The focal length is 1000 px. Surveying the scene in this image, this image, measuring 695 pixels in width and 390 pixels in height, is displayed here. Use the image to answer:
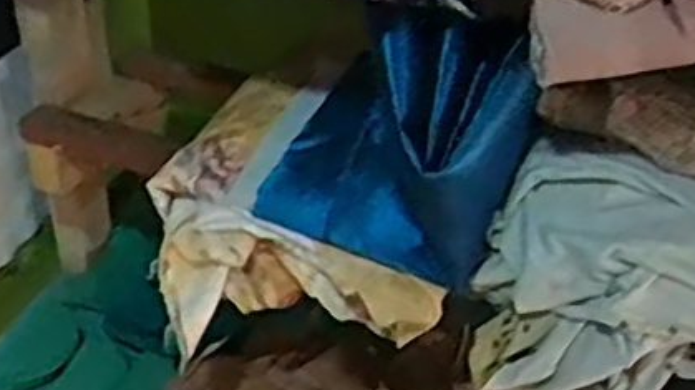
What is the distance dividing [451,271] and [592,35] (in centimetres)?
21.0

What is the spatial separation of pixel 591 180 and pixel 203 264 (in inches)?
12.04

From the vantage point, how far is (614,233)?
0.704 meters

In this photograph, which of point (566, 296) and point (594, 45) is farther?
point (566, 296)

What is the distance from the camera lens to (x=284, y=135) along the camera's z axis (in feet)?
2.624

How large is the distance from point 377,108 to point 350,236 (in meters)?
0.102

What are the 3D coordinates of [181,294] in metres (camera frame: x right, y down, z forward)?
(-0.132, 0.079, 0.794)

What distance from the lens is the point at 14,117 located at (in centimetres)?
103.5

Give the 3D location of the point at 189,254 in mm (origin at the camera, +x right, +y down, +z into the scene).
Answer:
(-125, 47, 790)

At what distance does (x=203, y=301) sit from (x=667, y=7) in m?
0.413

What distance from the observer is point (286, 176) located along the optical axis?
30.45 inches

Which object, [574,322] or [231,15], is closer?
[574,322]

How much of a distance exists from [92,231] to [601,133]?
0.596 m

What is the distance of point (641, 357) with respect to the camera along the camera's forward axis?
0.699m

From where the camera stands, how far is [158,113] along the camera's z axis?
1049 mm

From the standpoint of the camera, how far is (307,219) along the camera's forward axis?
0.758 meters

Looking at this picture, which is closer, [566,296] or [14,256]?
[566,296]

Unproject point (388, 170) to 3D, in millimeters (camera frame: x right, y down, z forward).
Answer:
(31, -19, 747)

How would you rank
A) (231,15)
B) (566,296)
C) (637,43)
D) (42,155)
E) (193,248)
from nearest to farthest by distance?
(637,43) → (566,296) → (193,248) → (42,155) → (231,15)

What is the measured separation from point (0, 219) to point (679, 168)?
27.86 inches

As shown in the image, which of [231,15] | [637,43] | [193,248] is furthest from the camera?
[231,15]

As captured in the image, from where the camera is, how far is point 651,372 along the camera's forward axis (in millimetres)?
721

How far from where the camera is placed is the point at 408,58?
693 millimetres
